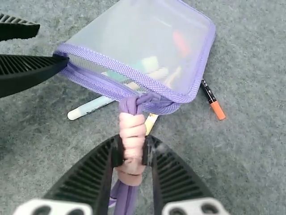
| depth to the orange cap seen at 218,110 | 27.1 centimetres. |
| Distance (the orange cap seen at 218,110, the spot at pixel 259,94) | 7.7 centimetres. |
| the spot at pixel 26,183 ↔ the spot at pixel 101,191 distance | 17.9 centimetres. |
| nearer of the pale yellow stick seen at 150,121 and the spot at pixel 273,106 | The pale yellow stick seen at 150,121. |
